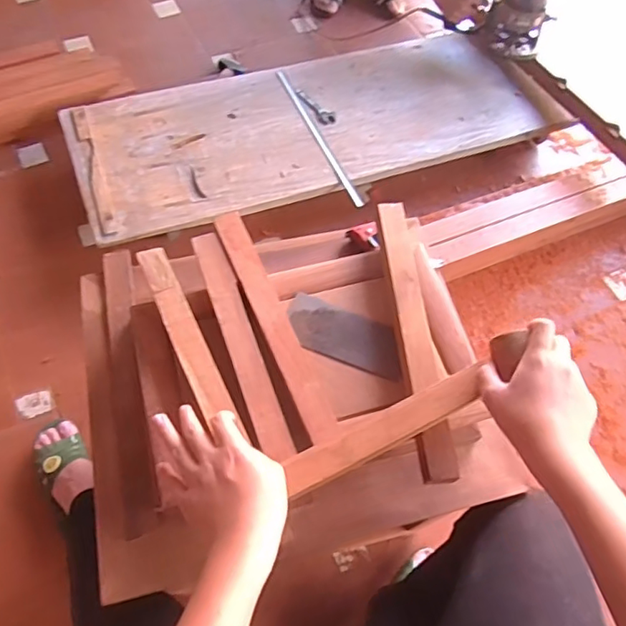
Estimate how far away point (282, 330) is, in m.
0.61
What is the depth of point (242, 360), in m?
0.60
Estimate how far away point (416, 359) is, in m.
0.62
